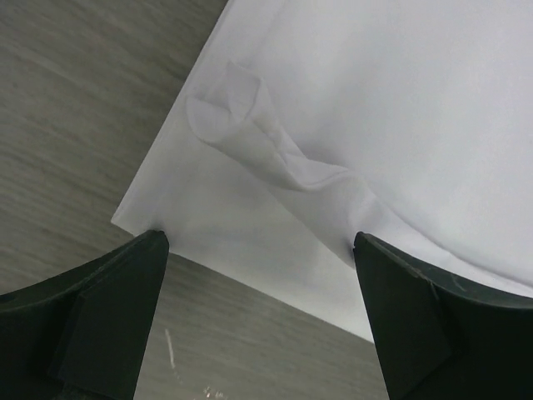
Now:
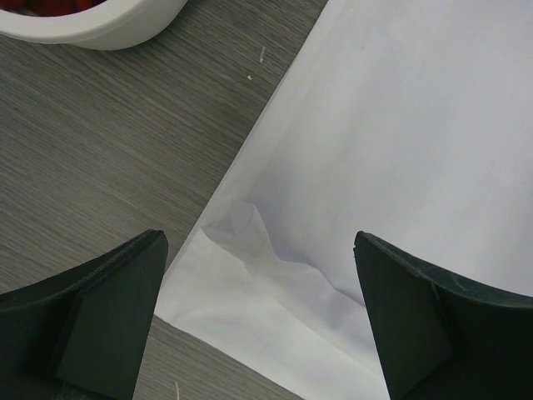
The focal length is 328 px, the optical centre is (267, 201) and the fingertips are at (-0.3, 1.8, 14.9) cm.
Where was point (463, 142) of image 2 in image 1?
out of view
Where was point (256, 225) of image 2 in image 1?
[262, 112]
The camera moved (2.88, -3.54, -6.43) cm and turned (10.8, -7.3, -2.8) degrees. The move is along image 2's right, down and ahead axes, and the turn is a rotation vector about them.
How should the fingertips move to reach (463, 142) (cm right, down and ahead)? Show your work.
Match in image 1: out of view, so can't triangulate
Depth ≈ 22.7 cm
Right of the camera = (x − centre x) × depth ÷ focal length = (463 − 267) × 22.7 ÷ 328 = 13.6 cm
Down from the camera = (y − centre y) × depth ÷ focal length = (142 − 201) × 22.7 ÷ 328 = -4.1 cm
Offset = (right, down, depth) − fingertips = (13.6, -4.1, 22.7) − (-0.3, 1.8, 14.9) = (13.9, -5.9, 7.8) cm
Is that point where the fingertips would close? no
